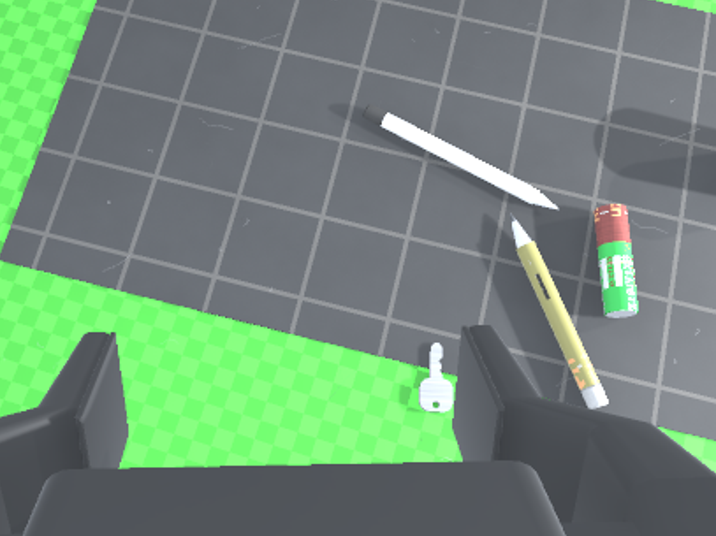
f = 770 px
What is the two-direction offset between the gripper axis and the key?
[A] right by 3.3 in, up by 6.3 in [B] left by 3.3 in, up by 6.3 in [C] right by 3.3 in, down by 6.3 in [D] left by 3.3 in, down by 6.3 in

[C]

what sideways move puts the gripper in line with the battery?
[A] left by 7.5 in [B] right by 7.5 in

[B]

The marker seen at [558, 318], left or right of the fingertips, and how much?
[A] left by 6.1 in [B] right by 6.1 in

[B]

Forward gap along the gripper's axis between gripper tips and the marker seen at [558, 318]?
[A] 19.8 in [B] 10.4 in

[B]

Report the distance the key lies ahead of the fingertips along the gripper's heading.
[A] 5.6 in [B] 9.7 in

[B]

